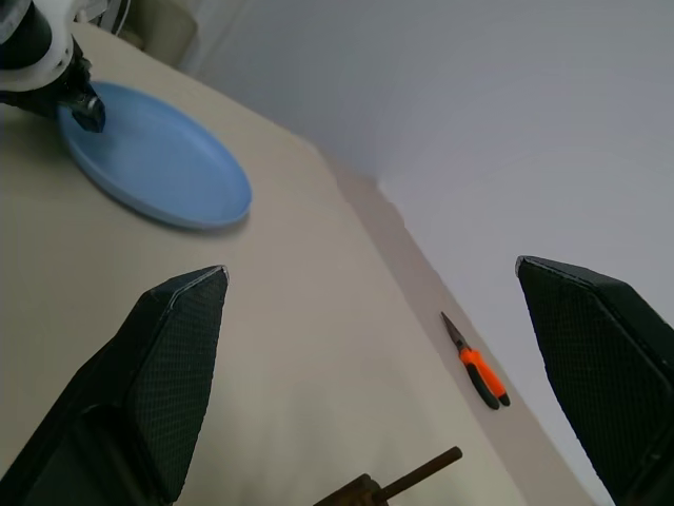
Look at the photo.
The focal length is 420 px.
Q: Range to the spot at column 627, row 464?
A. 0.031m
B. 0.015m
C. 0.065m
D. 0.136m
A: C.
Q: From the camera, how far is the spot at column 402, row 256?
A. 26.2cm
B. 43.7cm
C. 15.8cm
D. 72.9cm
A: D.
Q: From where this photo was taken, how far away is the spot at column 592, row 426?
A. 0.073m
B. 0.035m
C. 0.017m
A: A.
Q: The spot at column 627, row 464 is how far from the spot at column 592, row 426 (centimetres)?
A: 0.9cm.
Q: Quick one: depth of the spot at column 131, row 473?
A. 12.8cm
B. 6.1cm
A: B.
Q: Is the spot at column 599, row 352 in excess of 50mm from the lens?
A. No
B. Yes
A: B.
